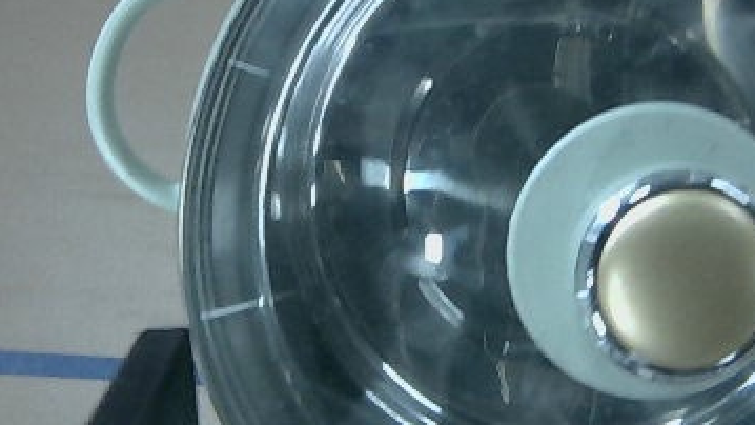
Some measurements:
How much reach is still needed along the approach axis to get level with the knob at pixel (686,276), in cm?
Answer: 4.5
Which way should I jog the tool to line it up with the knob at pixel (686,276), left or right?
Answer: right
